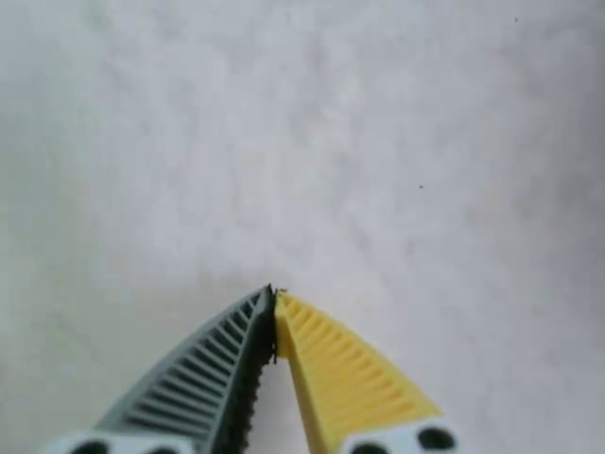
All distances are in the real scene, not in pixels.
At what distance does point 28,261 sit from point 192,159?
0.207 ft

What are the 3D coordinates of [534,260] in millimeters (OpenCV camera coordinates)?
(71, 10, 132)

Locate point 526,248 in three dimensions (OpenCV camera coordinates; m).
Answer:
(0.069, 0.006, 0.132)

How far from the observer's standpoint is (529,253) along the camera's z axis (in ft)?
0.434

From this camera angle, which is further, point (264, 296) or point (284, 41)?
point (284, 41)

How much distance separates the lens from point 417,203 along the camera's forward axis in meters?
0.136

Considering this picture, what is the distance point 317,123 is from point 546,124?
0.238 ft

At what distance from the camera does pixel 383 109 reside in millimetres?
139

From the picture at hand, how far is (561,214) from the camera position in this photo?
0.133 metres

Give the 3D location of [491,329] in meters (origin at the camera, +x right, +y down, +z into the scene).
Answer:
(0.057, 0.031, 0.131)

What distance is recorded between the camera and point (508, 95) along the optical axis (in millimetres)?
137

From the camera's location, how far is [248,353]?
0.098 metres

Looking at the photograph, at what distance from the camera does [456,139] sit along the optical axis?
0.137 metres

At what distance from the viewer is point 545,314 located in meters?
0.130

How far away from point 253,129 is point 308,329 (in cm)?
6.9

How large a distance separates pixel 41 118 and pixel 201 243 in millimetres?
71

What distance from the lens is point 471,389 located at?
0.129m

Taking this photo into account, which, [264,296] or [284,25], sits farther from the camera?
[284,25]

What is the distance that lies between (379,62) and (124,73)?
0.086 m

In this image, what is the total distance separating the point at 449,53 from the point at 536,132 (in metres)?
0.038
